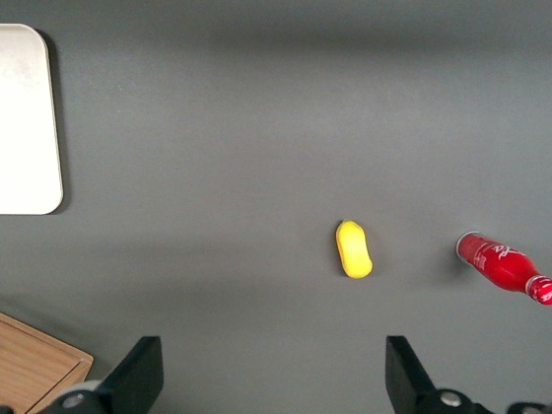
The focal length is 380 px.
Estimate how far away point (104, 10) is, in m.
0.520
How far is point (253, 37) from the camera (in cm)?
52.9
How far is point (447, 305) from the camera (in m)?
0.603
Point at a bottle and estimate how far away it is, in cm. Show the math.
Position in the image: (500, 262)
Opposite edges: (500, 287), (518, 251)
Apparent span = sqrt((518 - 500)^2 + (287 - 251)^2) = 40 px
True span: about 5.1 cm
Distance from the camera = focal length * true span / apparent span = 380 * 5.1 / 40 = 48.4 cm
